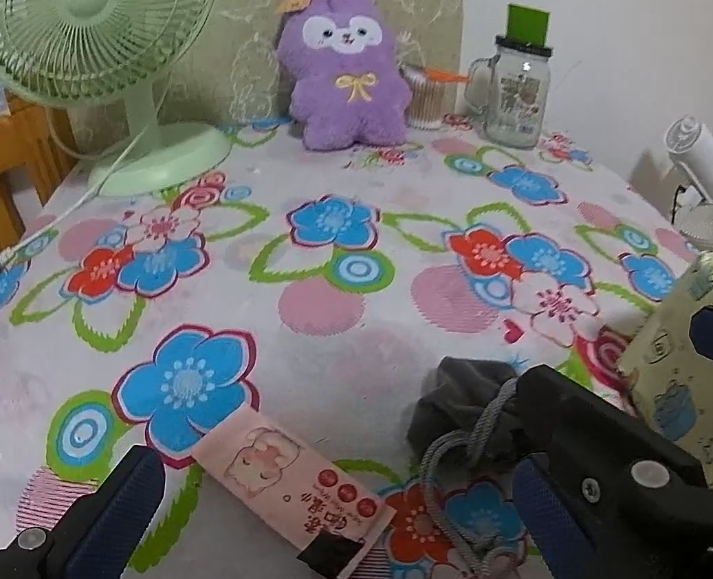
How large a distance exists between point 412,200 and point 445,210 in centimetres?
3.0

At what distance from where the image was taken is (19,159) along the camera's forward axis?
42.8 centimetres

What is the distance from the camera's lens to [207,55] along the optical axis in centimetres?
46.8

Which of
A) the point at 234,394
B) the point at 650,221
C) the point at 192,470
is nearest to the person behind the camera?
the point at 192,470

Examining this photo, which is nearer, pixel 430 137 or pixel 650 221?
pixel 650 221

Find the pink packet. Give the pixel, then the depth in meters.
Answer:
(294,492), 0.161 meters

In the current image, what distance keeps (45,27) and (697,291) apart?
0.46 meters

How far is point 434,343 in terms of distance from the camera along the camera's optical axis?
0.24 meters

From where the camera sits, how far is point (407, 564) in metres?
0.15

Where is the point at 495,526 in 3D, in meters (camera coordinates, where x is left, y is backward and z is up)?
(-0.063, -0.159, -0.103)

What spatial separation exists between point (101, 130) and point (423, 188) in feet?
1.47

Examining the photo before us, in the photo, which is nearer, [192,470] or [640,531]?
[640,531]

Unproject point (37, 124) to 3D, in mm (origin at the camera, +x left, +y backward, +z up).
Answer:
(411, -408, 230)

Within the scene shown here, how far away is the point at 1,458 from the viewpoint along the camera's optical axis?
0.16 meters

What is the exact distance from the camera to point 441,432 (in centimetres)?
17.5

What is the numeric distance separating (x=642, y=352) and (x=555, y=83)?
1.859 ft

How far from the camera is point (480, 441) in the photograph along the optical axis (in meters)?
0.16

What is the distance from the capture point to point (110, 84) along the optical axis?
289 millimetres
